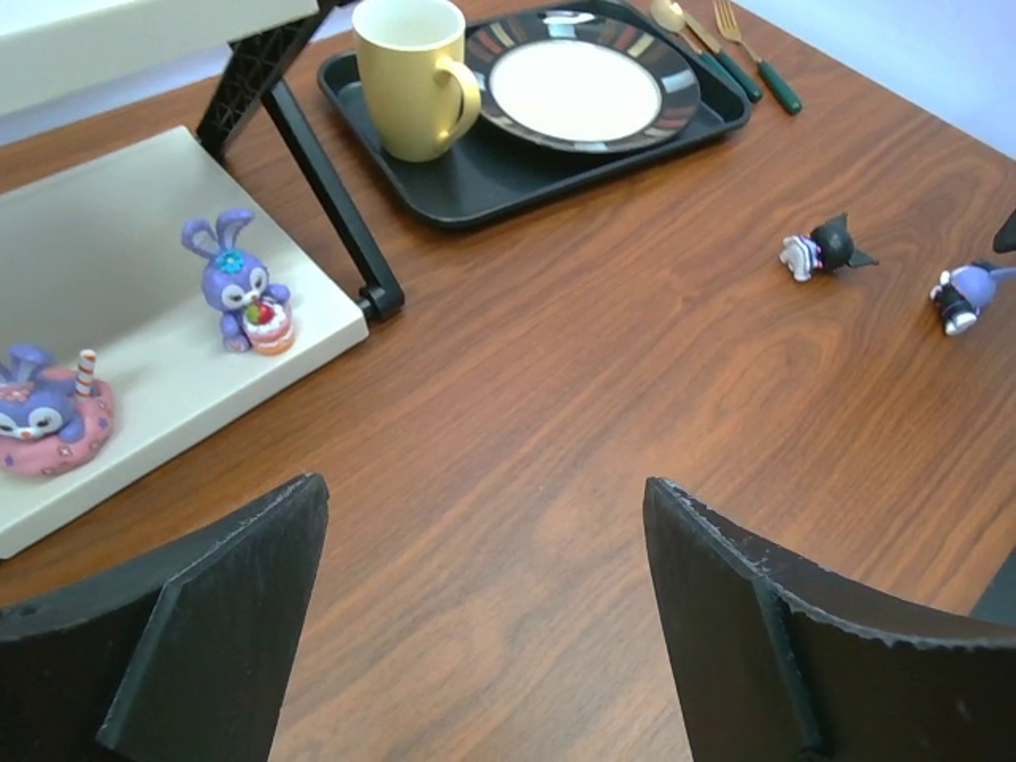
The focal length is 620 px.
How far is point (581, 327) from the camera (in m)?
0.434
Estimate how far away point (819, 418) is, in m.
0.409
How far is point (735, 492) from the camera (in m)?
0.375
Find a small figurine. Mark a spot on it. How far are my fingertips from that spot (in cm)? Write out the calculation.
Where the fingertips would meet: pixel (483, 488), depth: about 14.8 cm
Small figurine: pixel (251, 302), depth: about 34.8 cm
Ahead = object depth - fingertip depth = 34.8 - 14.8 = 20.0 cm
Right of the fingertips: about -14.2 cm
Down from the fingertips: about -7.2 cm
Total distance = sqrt(ahead^2 + right^2 + down^2) = sqrt(20.0^2 + (-14.2)^2 + (-7.2)^2) = 25.6 cm
